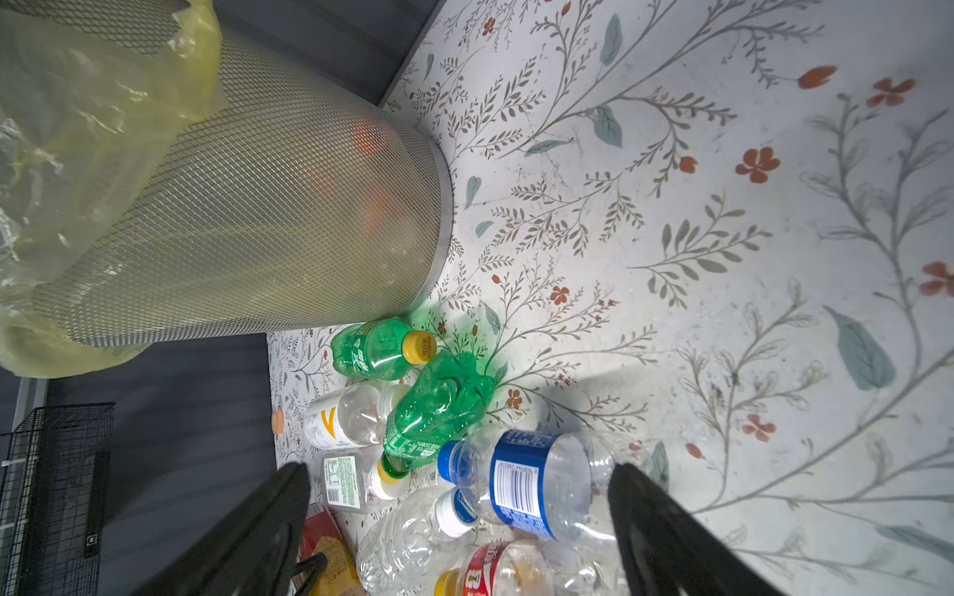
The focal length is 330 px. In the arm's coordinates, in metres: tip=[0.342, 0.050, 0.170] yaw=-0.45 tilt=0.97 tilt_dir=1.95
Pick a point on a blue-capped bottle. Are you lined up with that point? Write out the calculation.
Blue-capped bottle: pixel (531, 481)
Going straight down, the gripper lands at: (648, 402)
Offset right in the picture ~ -0.047 m
Offset up in the picture ~ -0.041 m
Picture right, in the arm's axes = (cos(yaw), sin(yaw)) = (cos(-0.45), sin(-0.45)) = (0.900, -0.435)
Picture up, in the arm's axes = (-sin(yaw), cos(yaw)) = (0.435, 0.900)
Move = offset right * picture right + offset up * picture up = -0.047 * (0.900, -0.435) + (-0.041) * (0.435, 0.900) = (-0.060, -0.016) m
New position = tip + move = (0.342, 0.050) + (-0.060, -0.016) = (0.282, 0.034) m
Length of the move = sqrt((-0.060)**2 + (-0.016)**2) = 0.062 m
Lined up (within 0.02 m)? 0.062 >= 0.02, so no
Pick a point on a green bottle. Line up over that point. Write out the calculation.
Green bottle: pixel (379, 348)
Going straight down, the gripper lands at: (648, 402)
Offset right in the picture ~ -0.230 m
Offset up in the picture ~ 0.026 m
Picture right, in the arm's axes = (cos(yaw), sin(yaw)) = (cos(-0.45), sin(-0.45)) = (0.900, -0.435)
Picture up, in the arm's axes = (-sin(yaw), cos(yaw)) = (0.435, 0.900)
Move = offset right * picture right + offset up * picture up = -0.230 * (0.900, -0.435) + 0.026 * (0.435, 0.900) = (-0.196, 0.123) m
New position = tip + move = (0.342, 0.050) + (-0.196, 0.123) = (0.146, 0.173) m
Length of the move = sqrt((-0.196)**2 + 0.123**2) = 0.231 m
Lined up before moving (within 0.02 m)? 0.231 >= 0.02, so no
